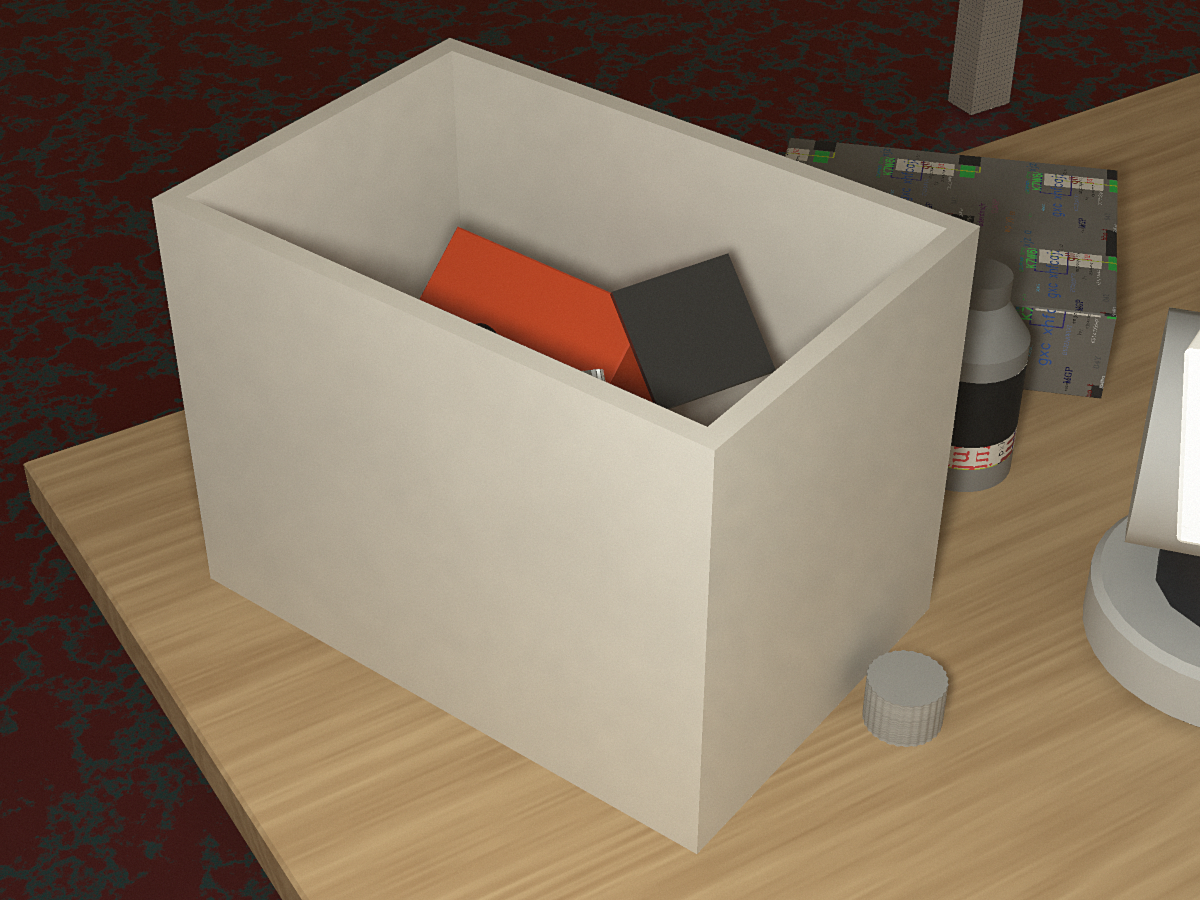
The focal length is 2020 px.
For a 3 centimeters opening, is the tile near (692, 332) narrow enough?
1: Yes 2: No
2
Give your best guess for how wide the cap near (905, 698) is.
1: 2.4 centimeters 2: 3.6 centimeters
2
